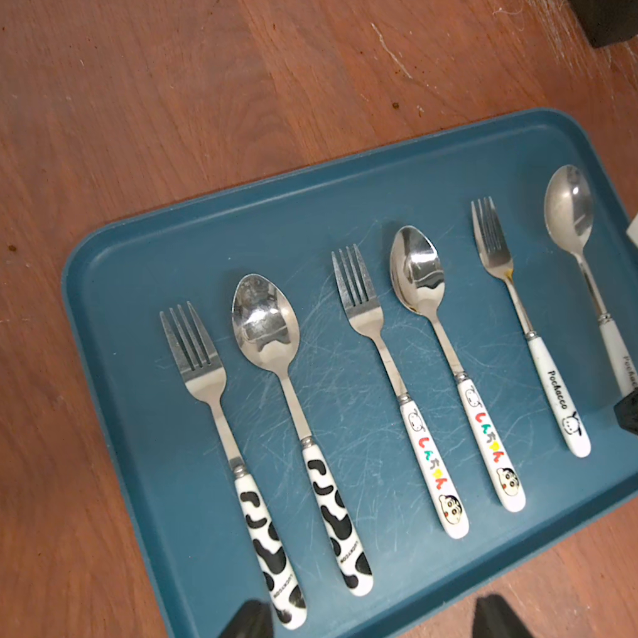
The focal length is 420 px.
In the left-right direction, how far is the cow-patterned fork @ (191, 345) from the fingers?
left by 11.1 centimetres
In the left-right direction, how far is the blue tray @ (179, 254) from the fingers?
left by 12.4 centimetres
In the left-right direction, how far is the matching Pochacco fork @ (488, 230) from the fingers?
right by 7.7 centimetres
Determine if the end effector, advanced 10 centimetres along its pointing direction, would still be short of the blue tray @ (179, 254).
yep
